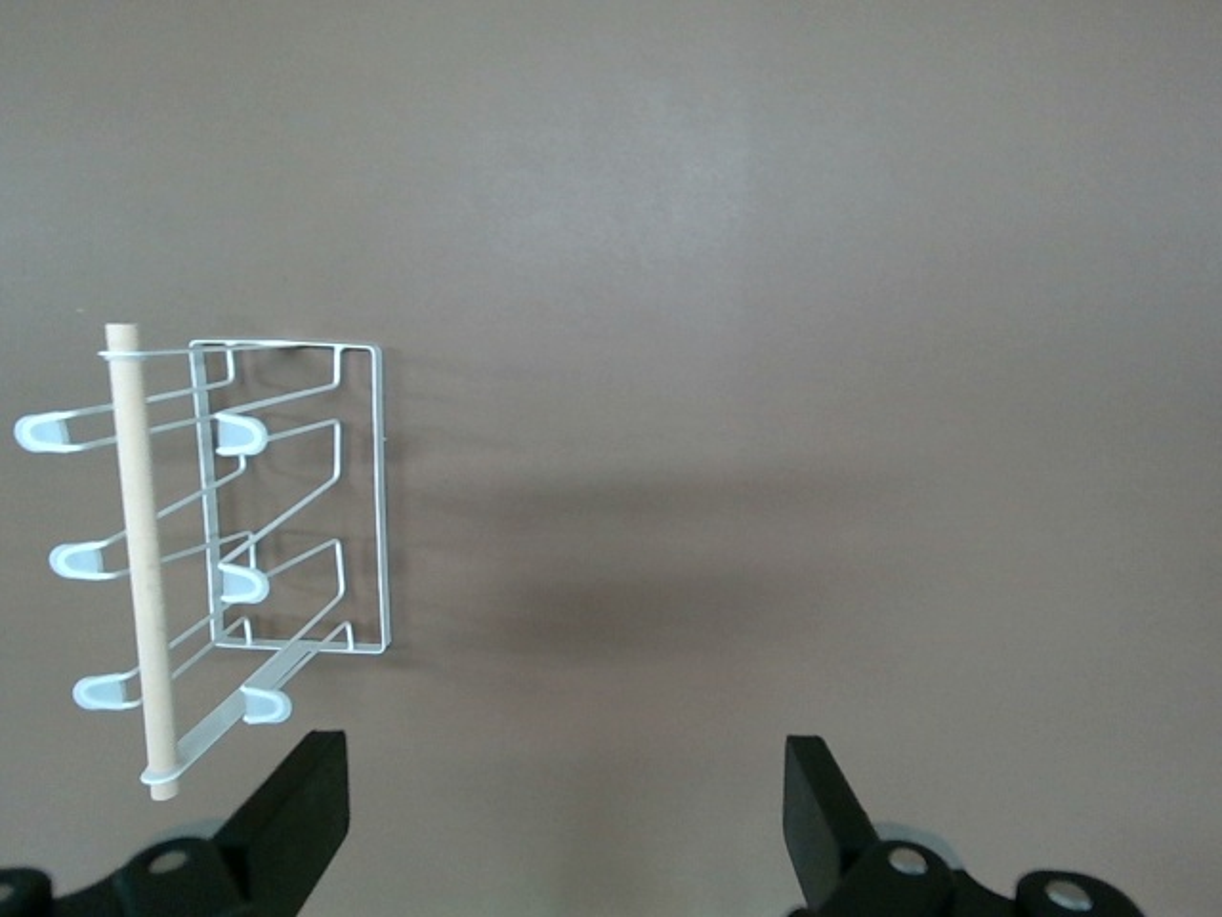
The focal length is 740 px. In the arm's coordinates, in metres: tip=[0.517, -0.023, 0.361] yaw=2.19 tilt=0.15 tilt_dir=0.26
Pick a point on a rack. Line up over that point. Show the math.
Rack: at (281, 415)
Spot straight below the gripper: (629, 438)
Gap right in the picture ≈ -0.246 m
Gap up in the picture ≈ 0.019 m
Picture right, in the arm's axes = (cos(yaw), sin(yaw)) = (cos(2.19), sin(2.19)) = (-0.580, 0.814)
Picture up, in the arm's axes = (-sin(yaw), cos(yaw)) = (-0.814, -0.580)
Move = gap right * picture right + gap up * picture up = -0.246 * (-0.580, 0.814) + 0.019 * (-0.814, -0.580) = (0.127, -0.211) m
Goal = tip + move = (0.517, -0.023) + (0.127, -0.211) = (0.644, -0.234) m
Distance to move = sqrt(0.127^2 + (-0.211)^2) = 0.246 m
Lined up before moving (within 0.02 m)? 0.246 >= 0.02, so no
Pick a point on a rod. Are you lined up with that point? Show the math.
Rod: at (125, 354)
Spot straight below the gripper: (629, 438)
Gap right in the picture ≈ -0.221 m
Gap up in the picture ≈ 0.076 m
Picture right, in the arm's axes = (cos(yaw), sin(yaw)) = (cos(2.19), sin(2.19)) = (-0.580, 0.814)
Picture up, in the arm's axes = (-sin(yaw), cos(yaw)) = (-0.814, -0.580)
Move = gap right * picture right + gap up * picture up = -0.221 * (-0.580, 0.814) + 0.076 * (-0.814, -0.580) = (0.066, -0.224) m
Goal = tip + move = (0.517, -0.023) + (0.066, -0.224) = (0.583, -0.247) m
Distance to move = sqrt(0.066^2 + (-0.224)^2) = 0.234 m
Lined up (within 0.02 m)? 0.234 >= 0.02, so no
